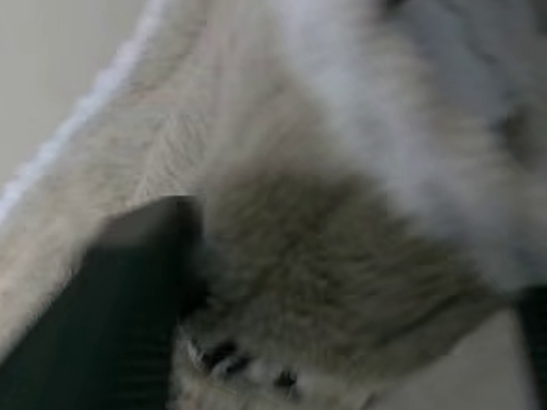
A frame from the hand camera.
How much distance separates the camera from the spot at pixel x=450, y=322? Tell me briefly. Around 8 cm.
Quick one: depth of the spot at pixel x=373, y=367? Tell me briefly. Close to 9 cm.
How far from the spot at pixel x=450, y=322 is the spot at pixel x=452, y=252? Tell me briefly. About 1 cm apart.
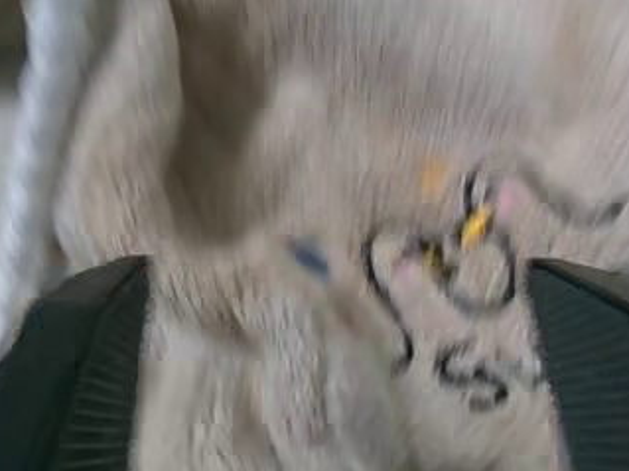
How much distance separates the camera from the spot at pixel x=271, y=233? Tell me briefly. Around 15 cm.
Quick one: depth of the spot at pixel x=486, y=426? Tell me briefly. Close to 13 cm.
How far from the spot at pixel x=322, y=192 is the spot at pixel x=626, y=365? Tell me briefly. About 8 cm apart.
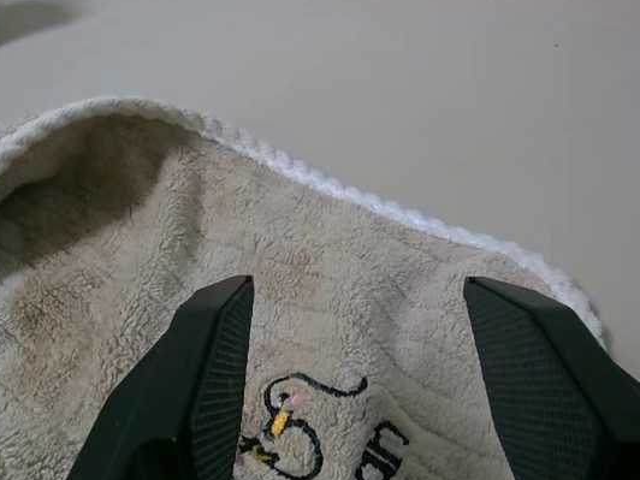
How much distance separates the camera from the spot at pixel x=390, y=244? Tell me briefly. Around 17 cm.
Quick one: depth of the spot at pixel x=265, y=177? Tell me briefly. Close to 20 cm.
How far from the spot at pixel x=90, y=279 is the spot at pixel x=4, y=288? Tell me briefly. About 3 cm apart.
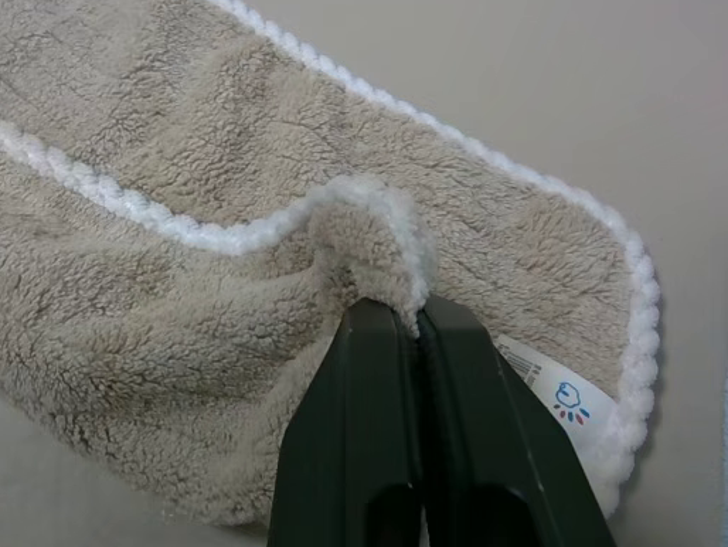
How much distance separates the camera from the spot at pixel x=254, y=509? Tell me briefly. Around 9 cm.
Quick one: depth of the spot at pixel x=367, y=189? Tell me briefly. Close to 9 cm.
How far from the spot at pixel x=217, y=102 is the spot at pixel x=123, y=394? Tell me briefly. About 7 cm apart.
